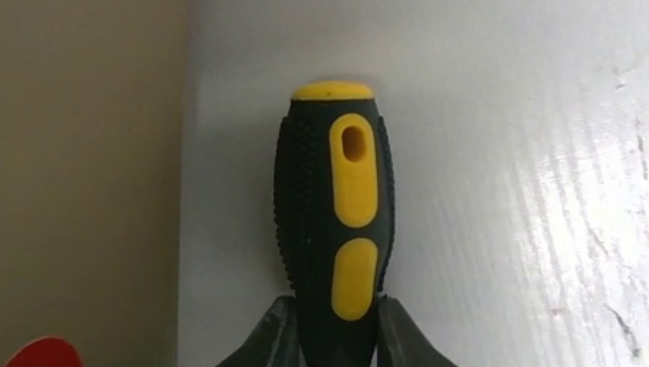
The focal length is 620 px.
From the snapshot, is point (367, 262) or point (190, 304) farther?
point (190, 304)

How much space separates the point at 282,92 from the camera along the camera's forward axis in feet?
0.494

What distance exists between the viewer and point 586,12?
13.7 centimetres

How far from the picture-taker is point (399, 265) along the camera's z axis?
149 mm

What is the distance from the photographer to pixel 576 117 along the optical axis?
0.139 metres

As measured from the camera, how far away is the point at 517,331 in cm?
14.4

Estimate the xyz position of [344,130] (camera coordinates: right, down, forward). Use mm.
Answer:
(4, -11, 127)

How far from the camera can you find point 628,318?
13.9 cm

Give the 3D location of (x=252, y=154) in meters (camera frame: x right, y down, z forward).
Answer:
(-0.017, -0.007, 0.153)

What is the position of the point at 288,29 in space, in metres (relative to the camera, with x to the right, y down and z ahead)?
(-0.008, -0.036, 0.149)

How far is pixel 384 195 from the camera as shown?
131 millimetres

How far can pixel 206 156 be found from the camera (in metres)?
0.154

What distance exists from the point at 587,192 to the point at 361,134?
0.055 meters

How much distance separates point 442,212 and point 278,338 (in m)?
0.054

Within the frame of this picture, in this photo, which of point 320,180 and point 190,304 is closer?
point 320,180

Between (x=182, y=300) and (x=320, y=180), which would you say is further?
(x=182, y=300)

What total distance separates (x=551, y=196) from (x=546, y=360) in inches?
1.55

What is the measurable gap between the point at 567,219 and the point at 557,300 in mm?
19

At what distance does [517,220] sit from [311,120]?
2.13 inches

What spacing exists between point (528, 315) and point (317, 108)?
2.75 inches

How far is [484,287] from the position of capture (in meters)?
0.145
